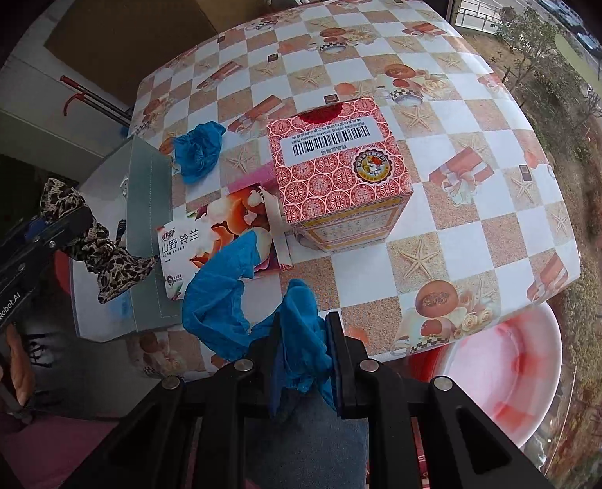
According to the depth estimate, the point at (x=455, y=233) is 246 mm from the camera.
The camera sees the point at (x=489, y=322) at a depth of 215 mm.
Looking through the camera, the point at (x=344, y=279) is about 268 mm away.
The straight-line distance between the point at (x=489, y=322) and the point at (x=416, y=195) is 184 mm.
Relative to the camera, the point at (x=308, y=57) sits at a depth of 337 mm.
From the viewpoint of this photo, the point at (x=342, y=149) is 135 mm away.
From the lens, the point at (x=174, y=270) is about 253 mm away.
